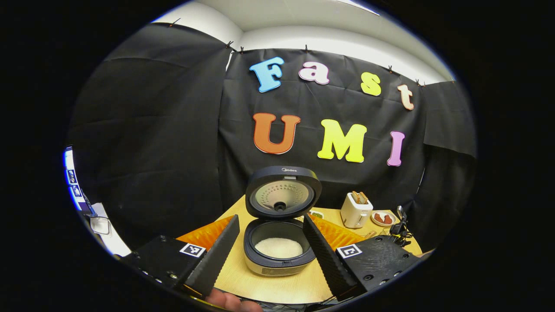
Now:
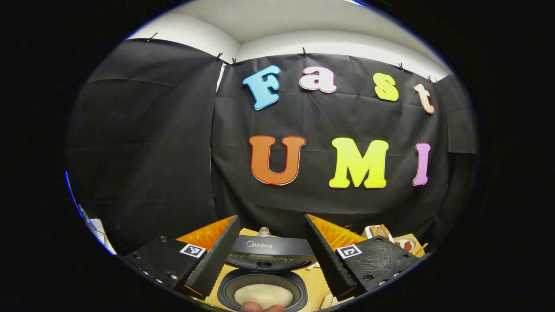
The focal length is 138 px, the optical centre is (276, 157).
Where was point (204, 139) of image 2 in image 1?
[213, 115]
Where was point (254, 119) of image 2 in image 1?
[258, 100]
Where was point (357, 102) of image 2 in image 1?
[344, 93]
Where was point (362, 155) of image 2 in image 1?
[345, 134]
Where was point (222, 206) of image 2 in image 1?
[225, 174]
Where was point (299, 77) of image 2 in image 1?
[299, 69]
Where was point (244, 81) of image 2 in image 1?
[251, 68]
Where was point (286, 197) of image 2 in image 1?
[282, 164]
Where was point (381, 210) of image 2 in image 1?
[360, 182]
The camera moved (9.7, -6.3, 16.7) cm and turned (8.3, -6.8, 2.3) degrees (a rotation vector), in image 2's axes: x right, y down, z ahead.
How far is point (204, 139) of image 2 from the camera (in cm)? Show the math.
Same point in image 1: (213, 115)
Lens distortion: too large to triangulate
Depth by eye ~ 73.8 cm
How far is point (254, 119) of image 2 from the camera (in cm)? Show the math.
Same point in image 1: (258, 100)
Lens distortion: too large to triangulate
Depth by eye ~ 77.3 cm
